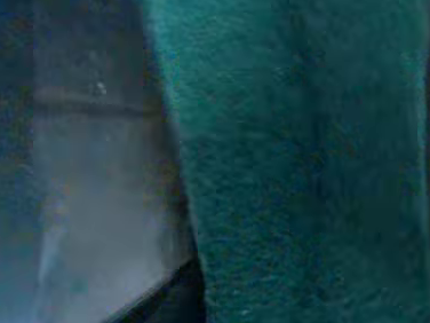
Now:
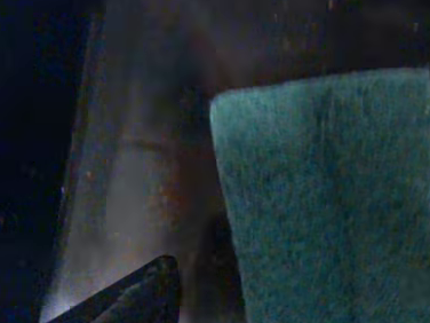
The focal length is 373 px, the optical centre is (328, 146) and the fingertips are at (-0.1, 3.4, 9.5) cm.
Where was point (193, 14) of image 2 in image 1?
out of view
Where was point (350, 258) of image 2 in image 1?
[318, 154]
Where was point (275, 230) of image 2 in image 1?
[225, 113]
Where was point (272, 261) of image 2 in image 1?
[222, 152]
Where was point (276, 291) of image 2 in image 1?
[227, 187]
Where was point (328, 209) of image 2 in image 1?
[294, 94]
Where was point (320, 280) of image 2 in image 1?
[282, 176]
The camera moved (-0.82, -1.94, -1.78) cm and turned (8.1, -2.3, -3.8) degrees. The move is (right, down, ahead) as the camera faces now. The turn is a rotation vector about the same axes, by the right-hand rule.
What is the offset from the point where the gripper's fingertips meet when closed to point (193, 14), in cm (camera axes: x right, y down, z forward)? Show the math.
In image 1: out of view, so can't triangulate
Estimated depth ~ 12.2 cm
Right of the camera = (x - centre x) * depth / focal length = (193 - 328) * 12.2 / 373 = -4.4 cm
Down from the camera = (y - centre y) * depth / focal length = (14 - 146) * 12.2 / 373 = -4.3 cm
Offset = (right, down, depth) - fingertips = (-4.4, -4.3, 12.2) - (-0.1, 3.4, 9.5) = (-4.3, -7.7, 2.7) cm
Between the fingers? no
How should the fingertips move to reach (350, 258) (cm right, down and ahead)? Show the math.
In image 1: (318, 154)
Lens distortion: small
With the camera's turn undone = (318, 154) rotated by (-8.1, 2.3, 3.8) degrees = (331, 207)
Disparity in y = 207 - 258 = -51 px
Pixels from centre = 207 - 146 = 61 px
Depth = (focal length * move down - pixels from centre * move ahead) / disparity = (373 * (-1.94) - 61 * (-1.78)) / (-51) = (-723.62 - (-108.58)) / (-51) = -615.04 / (-51) = 12.1 cm
Right of the camera = (x - centre x) * depth / focal length = (350 - 328) * 12.1 / 373 = 0.7 cm
Down from the camera = (y - centre y) * depth / focal length = (258 - 146) * 12.1 / 373 = 3.6 cm
Offset = (right, down, depth) - fingertips = (0.7, 3.6, 12.1) - (-0.1, 3.4, 9.5) = (0.8, 0.2, 2.6) cm
Between the fingers? no
